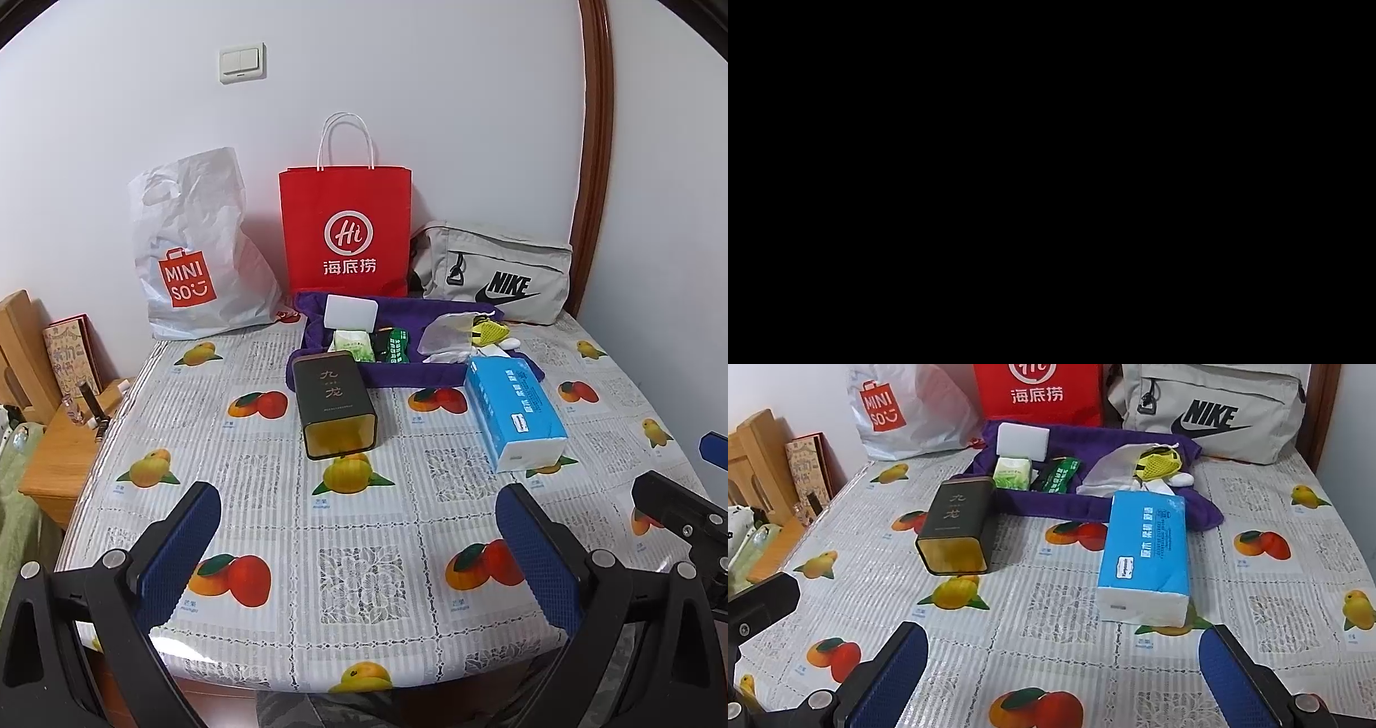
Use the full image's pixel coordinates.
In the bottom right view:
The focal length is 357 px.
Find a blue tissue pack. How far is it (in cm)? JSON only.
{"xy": [1146, 553], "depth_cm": 34.5}
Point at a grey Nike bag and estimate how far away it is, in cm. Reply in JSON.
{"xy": [1211, 402], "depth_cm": 54.0}
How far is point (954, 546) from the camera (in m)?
0.394
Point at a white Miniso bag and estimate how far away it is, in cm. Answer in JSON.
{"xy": [896, 385], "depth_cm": 53.1}
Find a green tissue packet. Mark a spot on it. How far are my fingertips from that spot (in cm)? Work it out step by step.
Where the fingertips would meet: at (1067, 626), depth ≈ 12.9 cm
Green tissue packet: at (1011, 473), depth ≈ 52.1 cm
Forward = object depth − fingertip depth = 52.1 − 12.9 = 39.2 cm
Right of the fingertips ≈ -7.9 cm
Down from the fingertips ≈ -11.9 cm
Straight-line distance = √(forward² + right² + down²) = √(39.2² + (-7.9)² + (-11.9)²) = 41.7 cm
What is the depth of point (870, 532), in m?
0.498
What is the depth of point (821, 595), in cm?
40.1
